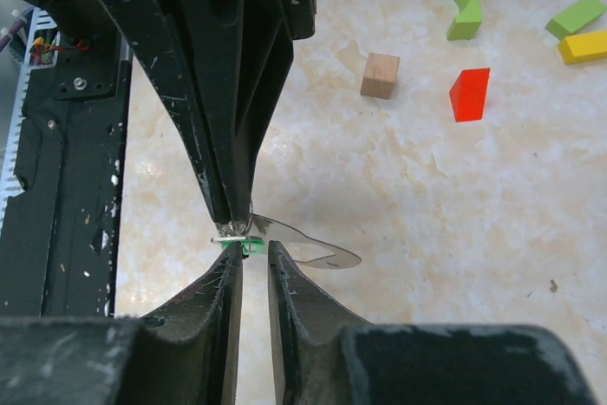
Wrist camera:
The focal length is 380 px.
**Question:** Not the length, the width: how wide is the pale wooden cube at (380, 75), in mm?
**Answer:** approximately 31 mm

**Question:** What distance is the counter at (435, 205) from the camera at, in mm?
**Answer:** approximately 341 mm

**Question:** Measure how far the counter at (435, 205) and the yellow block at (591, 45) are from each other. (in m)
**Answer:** approximately 0.226 m

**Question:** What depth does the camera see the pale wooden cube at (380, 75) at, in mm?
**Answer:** approximately 354 mm

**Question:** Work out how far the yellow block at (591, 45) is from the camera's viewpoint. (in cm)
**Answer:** approximately 36.1 cm

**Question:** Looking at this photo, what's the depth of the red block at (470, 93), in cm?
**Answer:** approximately 35.0 cm

